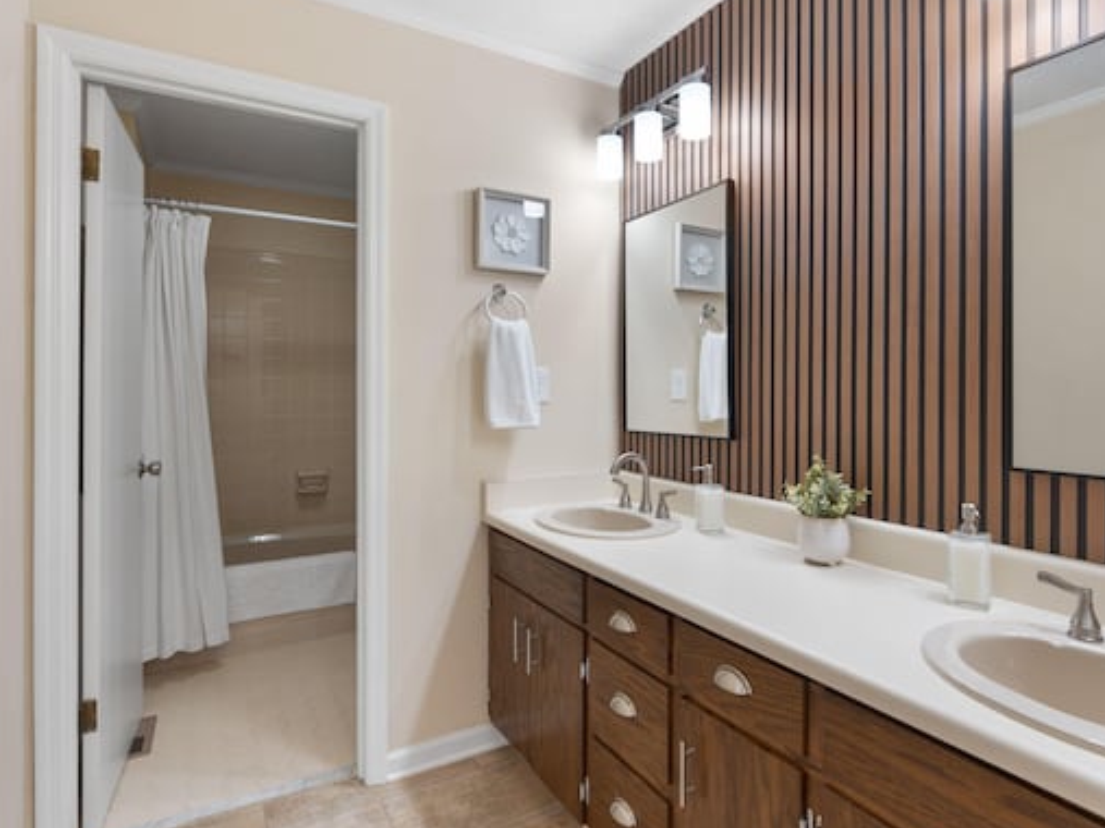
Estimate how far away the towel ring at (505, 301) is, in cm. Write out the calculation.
Edges: (482, 308), (527, 307)
Actual size ≈ 15.9 cm
Size in the image = √((527 - 482)² + (308 - 307)²) = 45 px
Focal length ≈ 620 px
Depth = focal length × actual size / size in the image = 620 × 15.9 / 45 = 219.1 cm
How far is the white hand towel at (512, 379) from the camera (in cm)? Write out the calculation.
Edges: (513, 319), (512, 429)
Actual size ≈ 37.4 cm
Size in the image = √((513 - 512)² + (429 - 319)²) = 110 px
Depth = focal length × actual size / size in the image = 620 × 37.4 / 110 = 210.8 cm
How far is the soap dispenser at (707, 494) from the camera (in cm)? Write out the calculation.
Edges: (708, 463), (712, 534)
Actual size ≈ 21.7 cm
Size in the image = √((712 - 708)² + (534 - 463)²) = 71 px
Depth = focal length × actual size / size in the image = 620 × 21.7 / 71 = 189.5 cm
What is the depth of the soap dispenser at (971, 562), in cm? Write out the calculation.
Edges: (969, 502), (968, 607)
Actual size ≈ 20.9 cm
Size in the image = √((969 - 968)² + (607 - 502)²) = 105 px
Depth = focal length × actual size / size in the image = 620 × 20.9 / 105 = 123.4 cm
